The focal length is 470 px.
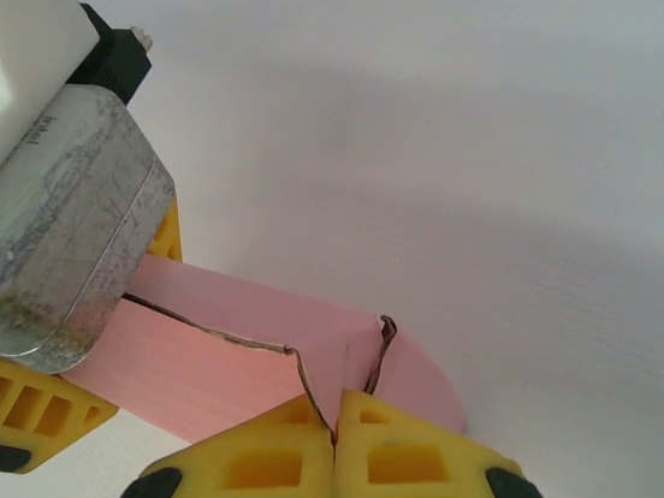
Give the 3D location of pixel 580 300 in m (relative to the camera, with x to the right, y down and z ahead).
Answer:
(0.097, 0.020, 0.183)

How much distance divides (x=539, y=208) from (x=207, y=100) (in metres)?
0.242

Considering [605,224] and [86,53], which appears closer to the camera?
[86,53]

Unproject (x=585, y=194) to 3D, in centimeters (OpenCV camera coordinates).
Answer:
(10.8, -2.4, 20.0)

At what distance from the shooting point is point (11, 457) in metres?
0.128

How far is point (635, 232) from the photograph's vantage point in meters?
0.185

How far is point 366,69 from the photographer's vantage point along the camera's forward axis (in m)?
0.287

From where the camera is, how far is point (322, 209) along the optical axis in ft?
0.827

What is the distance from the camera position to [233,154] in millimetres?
300

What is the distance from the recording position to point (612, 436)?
0.526ft

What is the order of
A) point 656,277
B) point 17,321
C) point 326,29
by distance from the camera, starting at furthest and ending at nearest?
1. point 326,29
2. point 656,277
3. point 17,321

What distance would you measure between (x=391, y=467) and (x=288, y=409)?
0.021 meters

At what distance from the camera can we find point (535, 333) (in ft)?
0.604

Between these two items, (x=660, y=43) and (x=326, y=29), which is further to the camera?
(x=326, y=29)

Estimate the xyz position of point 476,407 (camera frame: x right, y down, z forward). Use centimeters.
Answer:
(5.5, 6.0, 18.1)

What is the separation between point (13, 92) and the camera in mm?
64

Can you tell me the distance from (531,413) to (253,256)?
153 millimetres

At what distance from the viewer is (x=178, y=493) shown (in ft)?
0.195

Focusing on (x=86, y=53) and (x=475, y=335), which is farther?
(x=475, y=335)

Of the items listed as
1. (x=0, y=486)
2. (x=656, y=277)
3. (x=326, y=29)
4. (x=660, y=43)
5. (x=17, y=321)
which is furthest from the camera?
(x=326, y=29)

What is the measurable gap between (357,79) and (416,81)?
1.52 inches

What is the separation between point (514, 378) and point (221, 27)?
0.340 metres
